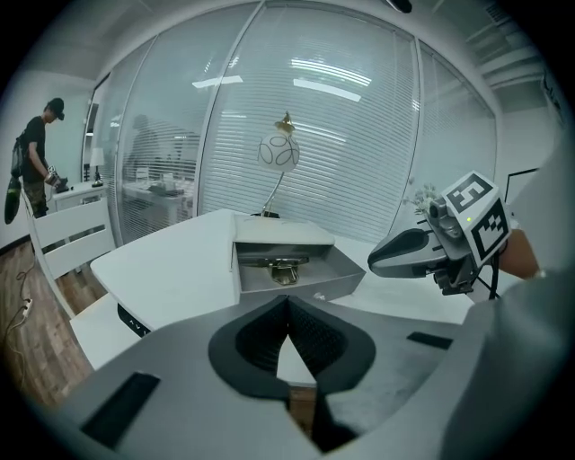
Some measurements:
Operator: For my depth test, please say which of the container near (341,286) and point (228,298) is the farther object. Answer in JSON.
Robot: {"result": "container near (341,286)"}
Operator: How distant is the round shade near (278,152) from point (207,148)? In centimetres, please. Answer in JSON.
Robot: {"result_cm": 52.8}
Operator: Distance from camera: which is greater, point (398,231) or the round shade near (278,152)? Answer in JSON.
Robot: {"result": "round shade near (278,152)"}
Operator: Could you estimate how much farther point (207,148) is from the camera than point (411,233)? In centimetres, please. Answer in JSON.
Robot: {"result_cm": 43.9}
